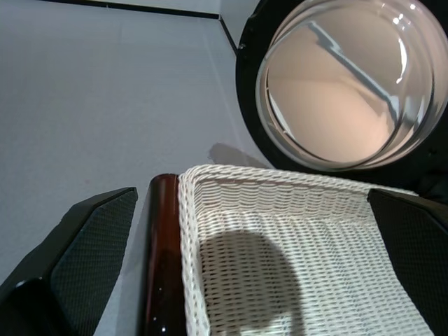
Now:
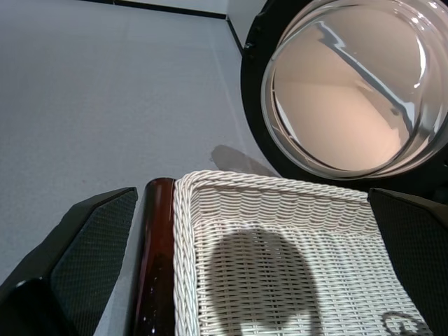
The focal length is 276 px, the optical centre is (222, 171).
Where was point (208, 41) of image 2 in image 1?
[202, 41]
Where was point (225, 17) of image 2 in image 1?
[217, 17]
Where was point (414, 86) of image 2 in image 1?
[397, 81]
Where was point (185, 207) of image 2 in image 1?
[190, 198]
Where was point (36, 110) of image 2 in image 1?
[36, 114]
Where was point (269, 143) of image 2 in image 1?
[264, 139]
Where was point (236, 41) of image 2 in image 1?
[230, 41]
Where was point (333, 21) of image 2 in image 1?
[323, 21]
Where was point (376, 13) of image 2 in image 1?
[360, 14]
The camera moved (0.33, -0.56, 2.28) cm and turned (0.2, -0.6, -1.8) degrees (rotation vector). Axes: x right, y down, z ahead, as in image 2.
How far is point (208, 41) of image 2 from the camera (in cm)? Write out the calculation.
Same point in image 1: (202, 41)
Lens distortion: small
Without the rotation = (202, 41) rotated by (-0.2, 0.6, 1.8) degrees = (209, 42)
Shift in x = 209 - 208 = 1 px, too small to triangulate
Depth by eye ≈ 139.8 cm
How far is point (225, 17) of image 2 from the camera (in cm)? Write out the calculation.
Same point in image 1: (217, 17)
Lens distortion: small
Without the rotation = (217, 17) rotated by (-0.2, 0.6, 1.8) degrees = (225, 18)
Shift in y = 18 - 17 = 1 px, too small to triangulate
Depth by eye ≈ 167.1 cm
